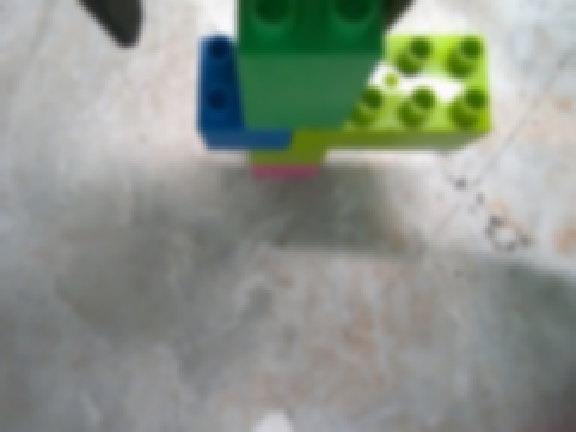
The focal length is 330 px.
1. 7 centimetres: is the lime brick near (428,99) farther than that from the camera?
Yes
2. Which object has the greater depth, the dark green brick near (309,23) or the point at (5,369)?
point at (5,369)
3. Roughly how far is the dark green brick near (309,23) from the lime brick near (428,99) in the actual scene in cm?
6
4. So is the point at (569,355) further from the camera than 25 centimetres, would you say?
No
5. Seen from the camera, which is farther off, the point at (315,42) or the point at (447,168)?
point at (447,168)
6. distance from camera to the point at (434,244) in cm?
16
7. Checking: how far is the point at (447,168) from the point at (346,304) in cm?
8
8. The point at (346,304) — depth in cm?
16
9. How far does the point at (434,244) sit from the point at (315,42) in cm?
12
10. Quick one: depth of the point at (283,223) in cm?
16
